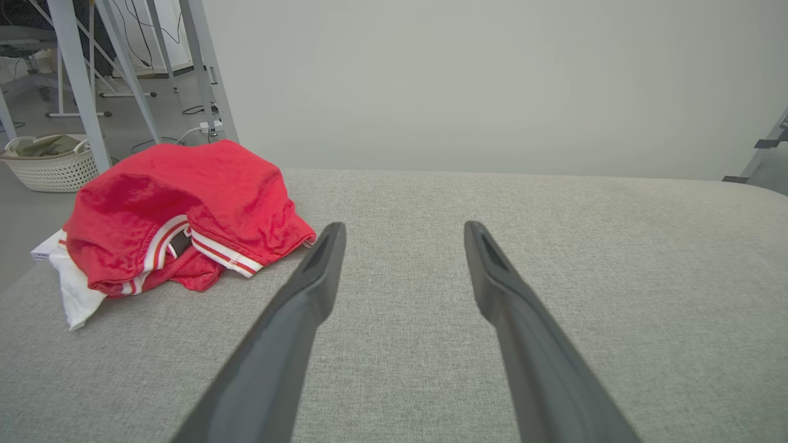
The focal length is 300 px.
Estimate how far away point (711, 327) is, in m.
0.229
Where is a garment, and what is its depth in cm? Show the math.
Position in the image: (178, 215)
Opposite edges: (141, 152), (212, 284)
Apparent size = √((212 - 141)² + (284 - 152)²) = 150 px
Real size ≈ 13.1 cm
Depth = focal length · real size / apparent size = 300 · 13.1 / 150 = 26.2 cm
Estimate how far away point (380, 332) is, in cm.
22.4
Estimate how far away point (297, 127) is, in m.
0.663
